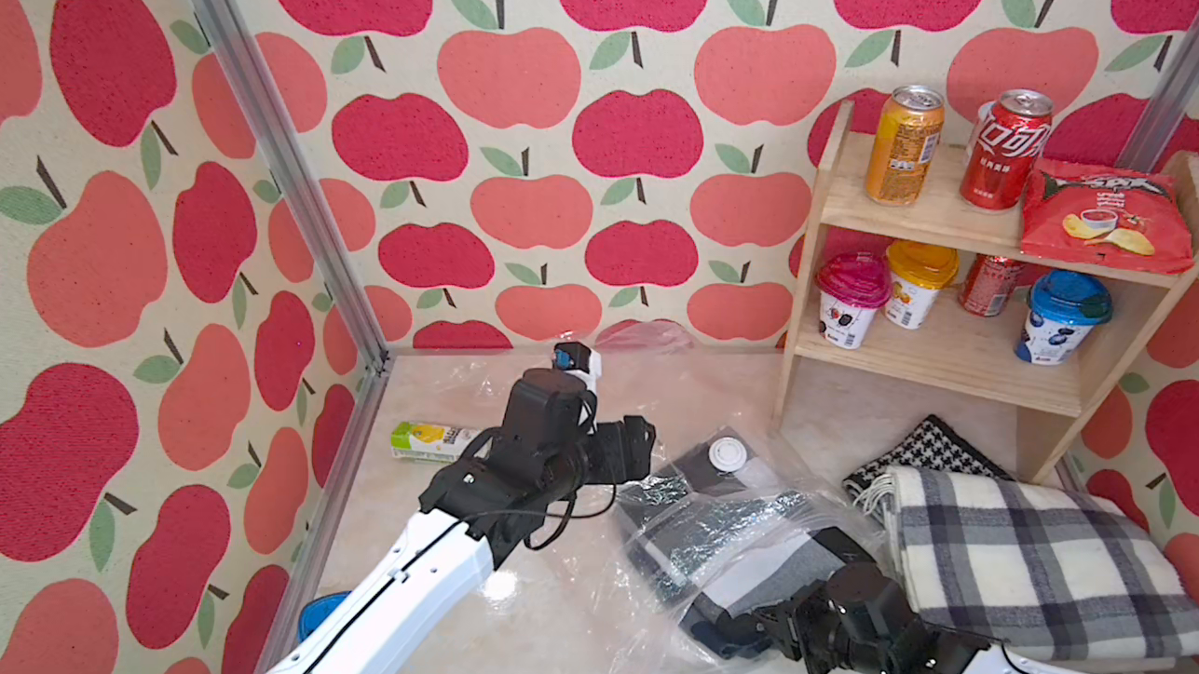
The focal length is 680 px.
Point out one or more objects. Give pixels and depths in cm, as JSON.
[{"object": "red can lower shelf", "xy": [987, 285], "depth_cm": 93.0}, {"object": "pink lid cup", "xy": [851, 285], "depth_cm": 86.8}, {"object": "wooden two-tier shelf", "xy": [1028, 305], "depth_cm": 86.1}, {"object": "yellow lid cup", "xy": [918, 271], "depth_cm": 89.5}, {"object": "blue lid cup on shelf", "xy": [1064, 304], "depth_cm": 83.8}, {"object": "red chips bag", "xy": [1151, 230], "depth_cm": 69.9}]
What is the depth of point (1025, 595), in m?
0.846
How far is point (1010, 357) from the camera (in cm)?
93.7
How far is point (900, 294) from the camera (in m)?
0.925
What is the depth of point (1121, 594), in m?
0.843
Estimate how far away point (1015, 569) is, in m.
0.873
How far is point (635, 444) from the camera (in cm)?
69.6
